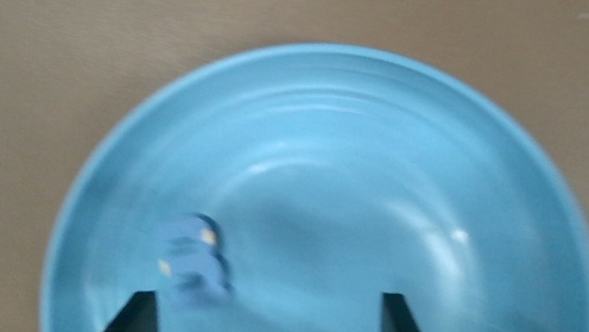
Is the horizontal gap from the blurred pale blue letter to the right edge bigger than half the image width? Answer: yes
If the blurred pale blue letter swapped spots with whatever lies at the centre of the frame, would the blurred pale blue letter head left or right? Answer: right
